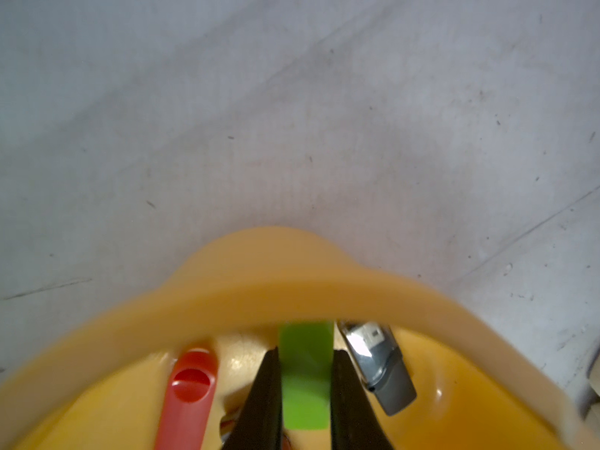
Tell me the distance between the camera and the green usb flash drive at column 305, row 382.
1: 0.081 m 2: 0.042 m 3: 0.157 m 4: 0.022 m
Answer: 1
Estimate how far from the lens the surface at column 288, row 62 is.
1: 0.082 m 2: 0.559 m 3: 0.294 m 4: 0.155 m
Answer: 1
Distance of the bare metal plug at column 380, row 365 from the lens?
1: 0.060 m 2: 0.104 m
Answer: 2
What is the depth value of the surface at column 515, row 128?
1: 0.097 m 2: 0.057 m
Answer: 1
